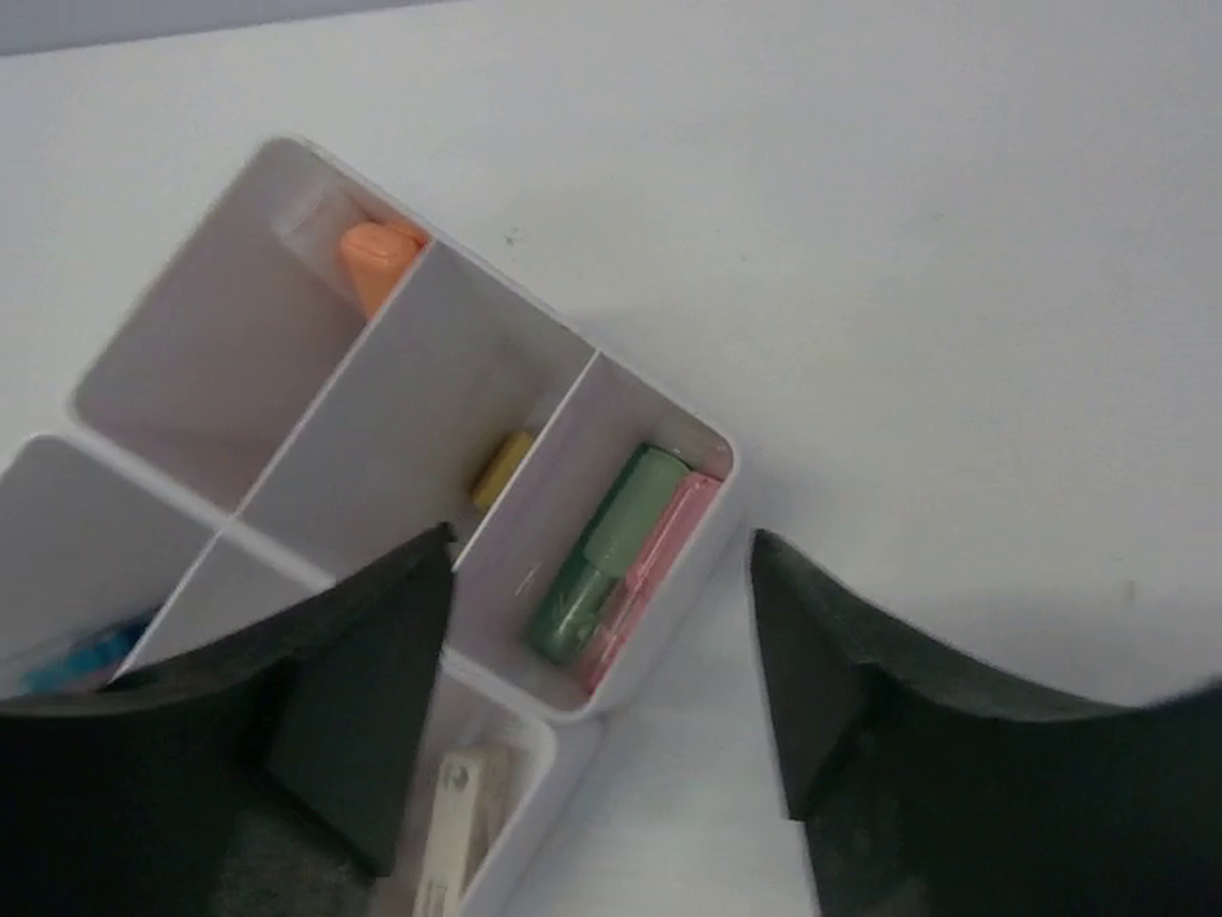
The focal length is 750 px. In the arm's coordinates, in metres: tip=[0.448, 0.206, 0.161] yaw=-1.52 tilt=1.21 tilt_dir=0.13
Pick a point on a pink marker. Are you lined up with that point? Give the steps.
Pink marker: pixel (697, 488)
Going straight down, the gripper lands at: (663, 602)
Offset right in the picture ≈ 0.007 m
Offset up in the picture ≈ 0.045 m
Picture right, in the arm's axes = (cos(yaw), sin(yaw)) = (cos(-1.52), sin(-1.52)) = (0.051, -0.999)
Picture up, in the arm's axes = (-sin(yaw), cos(yaw)) = (0.999, 0.051)
Move = offset right · picture right + offset up · picture up = 0.007 · (0.051, -0.999) + 0.045 · (0.999, 0.051) = (0.045, -0.005) m
Target = tip + move = (0.448, 0.206) + (0.045, -0.005) = (0.493, 0.201) m
Distance to move = √(0.045² + (-0.005)²) = 0.045 m
Lined up (within 0.02 m)? 0.045 ≥ 0.02, so no
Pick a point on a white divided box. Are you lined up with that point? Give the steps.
White divided box: pixel (264, 438)
Going straight down, the gripper lands at: (663, 602)
Offset right in the picture ≈ -0.123 m
Offset up in the picture ≈ 0.051 m
Picture right, in the arm's axes = (cos(yaw), sin(yaw)) = (cos(-1.52), sin(-1.52)) = (0.051, -0.999)
Picture up, in the arm's axes = (-sin(yaw), cos(yaw)) = (0.999, 0.051)
Move = offset right · picture right + offset up · picture up = -0.123 · (0.051, -0.999) + 0.051 · (0.999, 0.051) = (0.045, 0.125) m
Target = tip + move = (0.448, 0.206) + (0.045, 0.125) = (0.493, 0.331) m
Distance to move = √(0.045² + 0.125²) = 0.133 m
Lined up (within 0.02 m)? 0.133 ≥ 0.02, so no
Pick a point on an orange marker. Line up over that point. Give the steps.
Orange marker: pixel (375, 249)
Going straight down, the gripper lands at: (663, 602)
Offset right in the picture ≈ -0.069 m
Offset up in the picture ≈ 0.090 m
Picture right, in the arm's axes = (cos(yaw), sin(yaw)) = (cos(-1.52), sin(-1.52)) = (0.051, -0.999)
Picture up, in the arm's axes = (-sin(yaw), cos(yaw)) = (0.999, 0.051)
Move = offset right · picture right + offset up · picture up = -0.069 · (0.051, -0.999) + 0.090 · (0.999, 0.051) = (0.086, 0.074) m
Target = tip + move = (0.448, 0.206) + (0.086, 0.074) = (0.534, 0.280) m
Distance to move = √(0.086² + 0.074²) = 0.113 m
Lined up before the move (within 0.02 m)? 0.113 ≥ 0.02, so no
